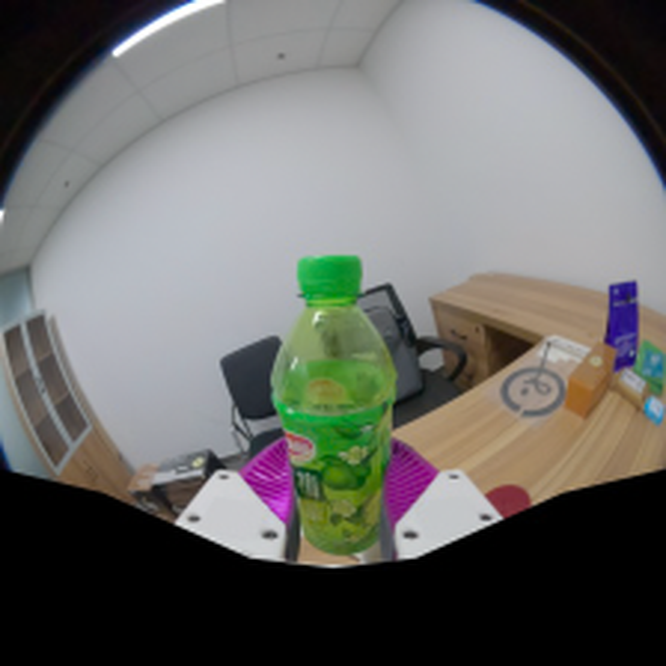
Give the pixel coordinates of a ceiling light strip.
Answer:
(162, 22)

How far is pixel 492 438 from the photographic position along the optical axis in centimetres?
36.8

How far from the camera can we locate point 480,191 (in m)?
1.03

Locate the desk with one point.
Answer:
(566,417)

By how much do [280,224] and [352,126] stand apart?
854 mm

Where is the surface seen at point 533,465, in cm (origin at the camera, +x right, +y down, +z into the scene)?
(30.9, 20.8, 26.5)

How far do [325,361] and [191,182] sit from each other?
1.74 metres

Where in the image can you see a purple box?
[622, 316]

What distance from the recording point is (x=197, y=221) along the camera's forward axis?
131.9 centimetres

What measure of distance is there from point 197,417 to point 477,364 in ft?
5.82

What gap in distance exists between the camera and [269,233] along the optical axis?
1419mm

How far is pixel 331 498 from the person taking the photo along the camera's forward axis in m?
0.10

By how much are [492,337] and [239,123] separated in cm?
188.3

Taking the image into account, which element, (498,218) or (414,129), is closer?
(498,218)

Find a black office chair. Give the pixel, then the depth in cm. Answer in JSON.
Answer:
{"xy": [257, 379], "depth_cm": 130.2}

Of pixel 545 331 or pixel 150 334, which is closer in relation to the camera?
pixel 545 331

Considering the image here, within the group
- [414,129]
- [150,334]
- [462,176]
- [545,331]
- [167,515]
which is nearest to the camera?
[167,515]

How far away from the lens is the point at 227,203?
4.359 ft

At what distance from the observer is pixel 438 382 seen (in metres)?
1.08

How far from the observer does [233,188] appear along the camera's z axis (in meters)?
1.31

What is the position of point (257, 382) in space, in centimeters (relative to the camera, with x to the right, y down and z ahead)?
(-40.6, 26.4, 130.2)
